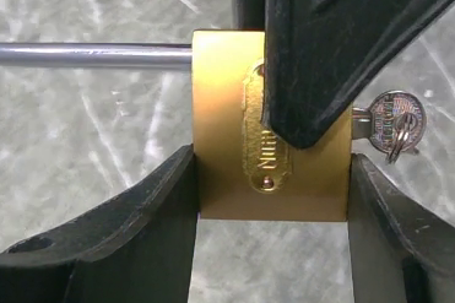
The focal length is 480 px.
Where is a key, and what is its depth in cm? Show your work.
Location: (393, 123)
Opposite edges: (367, 138), (423, 110)
Size in the image = √((423 − 367)² + (138 − 110)²) = 63 px
Real size ≈ 2.0 cm
Distance = focal length × real size / size in the image = 480 × 2.0 / 63 = 15.2 cm
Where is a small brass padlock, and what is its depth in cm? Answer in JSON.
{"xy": [254, 178], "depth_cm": 13.8}
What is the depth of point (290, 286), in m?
0.341
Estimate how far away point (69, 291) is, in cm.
5.9
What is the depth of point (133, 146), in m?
0.372
